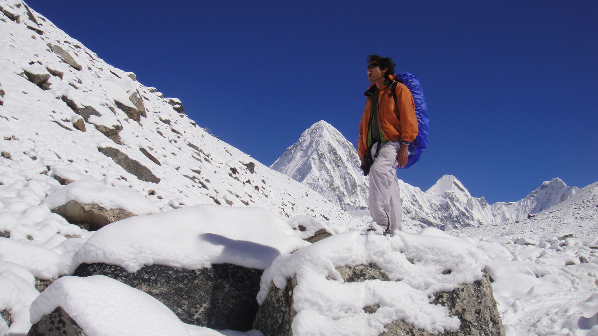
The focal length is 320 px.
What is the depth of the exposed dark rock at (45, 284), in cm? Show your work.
Endpoints: (35, 280), (55, 280)
Physical size ≈ 19.2 cm
Size in pixels = 55 - 35 = 20 px
Distance = focal length · physical size / size in pixels = 320 · 19.2 / 20 = 307.2 cm
